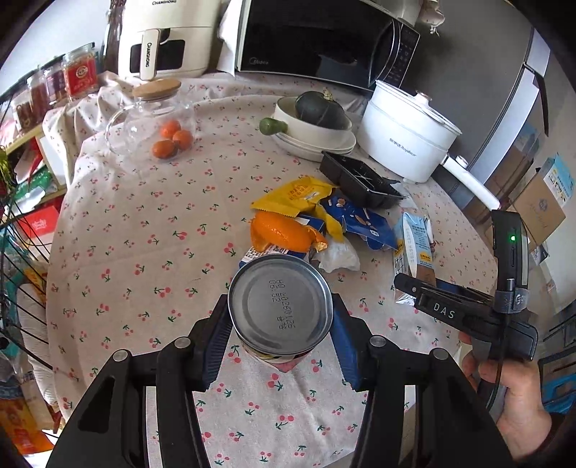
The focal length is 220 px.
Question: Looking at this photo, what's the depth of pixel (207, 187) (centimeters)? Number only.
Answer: 30.0

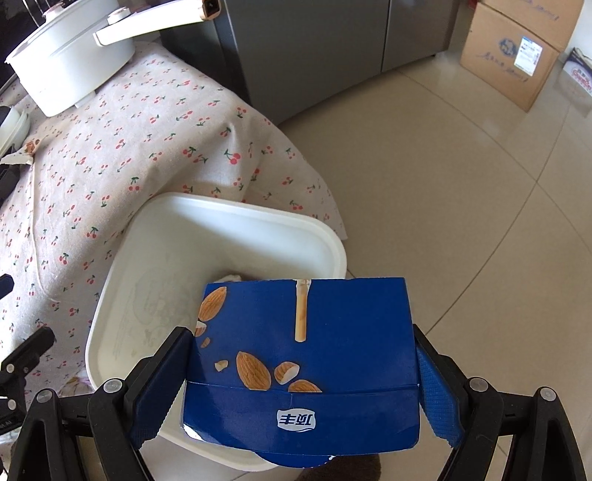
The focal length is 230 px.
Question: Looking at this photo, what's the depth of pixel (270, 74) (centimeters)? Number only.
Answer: 44.1

